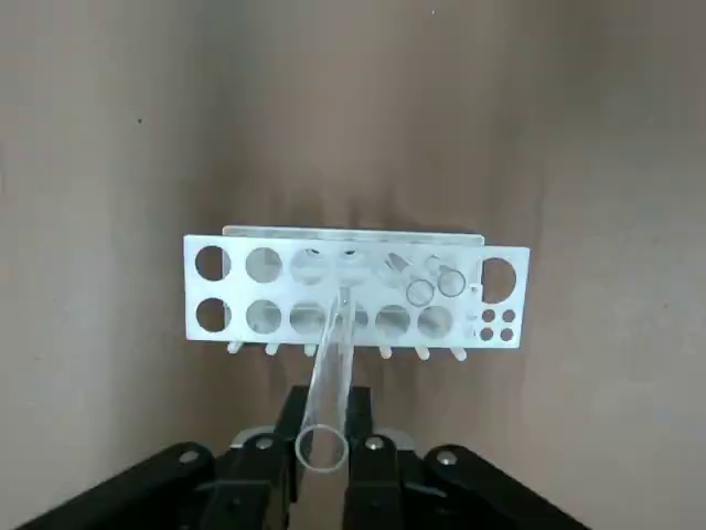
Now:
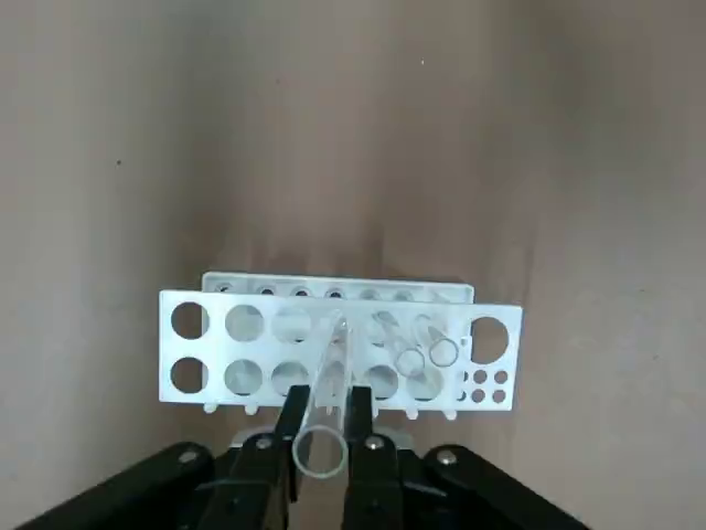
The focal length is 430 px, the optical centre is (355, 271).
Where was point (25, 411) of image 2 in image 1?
[64, 358]
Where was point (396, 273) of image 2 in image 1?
[408, 224]
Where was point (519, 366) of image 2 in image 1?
[529, 314]
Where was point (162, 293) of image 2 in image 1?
[186, 237]
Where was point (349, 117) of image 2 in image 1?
[360, 70]
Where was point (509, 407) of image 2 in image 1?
[516, 345]
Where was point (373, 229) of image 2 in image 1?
[385, 181]
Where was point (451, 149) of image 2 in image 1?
[462, 100]
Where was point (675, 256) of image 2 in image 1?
[689, 204]
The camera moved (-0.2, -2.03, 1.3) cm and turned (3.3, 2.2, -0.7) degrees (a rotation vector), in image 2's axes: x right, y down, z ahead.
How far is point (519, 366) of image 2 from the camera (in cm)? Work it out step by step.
Match in image 1: (529, 314)
Lens distortion: small
Corrected for the turn = (529, 314) rotated by (-3.3, -2.2, 0.7) degrees = (511, 340)
Parallax in y = 340 − 366 = -26 px
Pixels from centre = 340 − 271 = 69 px
Depth = (focal length × move down − pixels from centre × move ahead) ÷ parallax = (430 × (-2.03) − 69 × 1.3) ÷ (-26) = (-872.9 − 89.7) ÷ (-26) = -962.6 ÷ (-26) = 37.0 cm
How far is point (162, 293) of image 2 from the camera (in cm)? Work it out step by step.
Match in image 1: (186, 237)
Lens distortion: small
Corrected for the turn = (186, 237) rotated by (-3.3, -2.2, 0.7) degrees = (167, 259)
Parallax in y = 259 − 293 = -34 px
Pixels from centre = 259 − 271 = -12 px
Depth = (focal length × move down − pixels from centre × move ahead) ÷ parallax = (430 × (-2.03) − (-12) × 1.3) ÷ (-34) = (-872.9 − (-15.6)) ÷ (-34) = -857.3 ÷ (-34) = 25.2 cm
